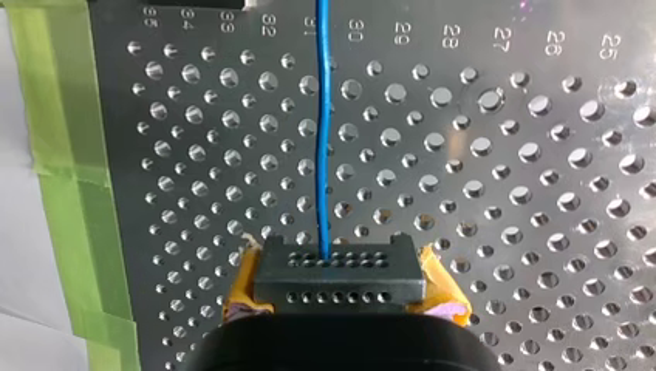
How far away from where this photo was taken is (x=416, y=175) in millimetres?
218

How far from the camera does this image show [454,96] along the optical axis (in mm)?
201

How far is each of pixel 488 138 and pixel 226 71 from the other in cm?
12.5

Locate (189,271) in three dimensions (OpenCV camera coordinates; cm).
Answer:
(-8.3, 4.3, 27.5)

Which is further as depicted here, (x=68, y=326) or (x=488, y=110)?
(x=68, y=326)

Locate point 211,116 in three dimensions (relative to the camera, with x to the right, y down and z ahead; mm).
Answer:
(-60, -41, 234)

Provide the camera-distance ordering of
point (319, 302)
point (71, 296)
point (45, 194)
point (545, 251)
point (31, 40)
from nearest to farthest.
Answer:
point (319, 302) < point (545, 251) < point (31, 40) < point (45, 194) < point (71, 296)

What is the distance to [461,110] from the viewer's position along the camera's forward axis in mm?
202

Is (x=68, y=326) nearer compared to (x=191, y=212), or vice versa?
(x=191, y=212)

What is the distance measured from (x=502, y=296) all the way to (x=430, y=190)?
64 millimetres

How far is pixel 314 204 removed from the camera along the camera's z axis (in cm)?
23.7

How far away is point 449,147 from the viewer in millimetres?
209

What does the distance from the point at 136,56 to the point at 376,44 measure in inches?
4.72

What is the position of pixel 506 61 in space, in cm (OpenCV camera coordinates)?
(7.2, -5.6, 19.1)

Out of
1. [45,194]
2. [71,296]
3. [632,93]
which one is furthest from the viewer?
[71,296]

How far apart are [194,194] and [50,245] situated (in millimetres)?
116

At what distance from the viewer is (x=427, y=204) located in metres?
0.22

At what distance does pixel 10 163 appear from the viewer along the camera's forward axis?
27.9 centimetres

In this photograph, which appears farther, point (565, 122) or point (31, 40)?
point (31, 40)

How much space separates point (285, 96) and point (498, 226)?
0.12m

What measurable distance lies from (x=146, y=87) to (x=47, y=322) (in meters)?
0.20

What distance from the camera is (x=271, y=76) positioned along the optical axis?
21.8 centimetres

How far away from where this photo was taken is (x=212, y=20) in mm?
215
